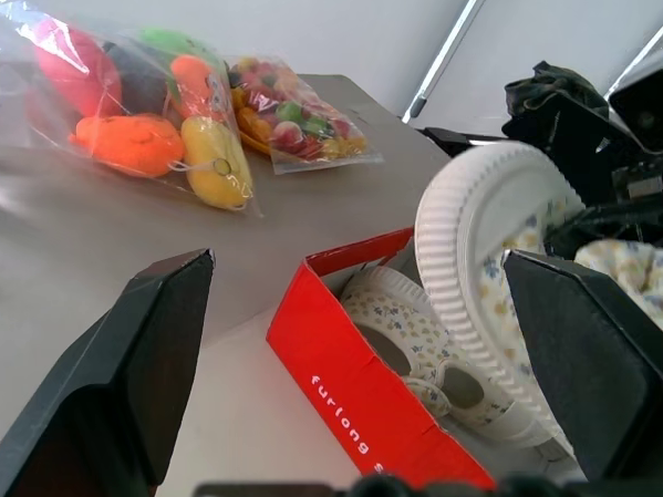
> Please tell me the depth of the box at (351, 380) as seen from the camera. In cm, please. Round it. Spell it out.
Twenty-four centimetres
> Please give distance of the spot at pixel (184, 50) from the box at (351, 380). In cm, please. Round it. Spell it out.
Thirty-three centimetres
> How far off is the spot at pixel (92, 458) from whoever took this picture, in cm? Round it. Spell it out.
Six centimetres
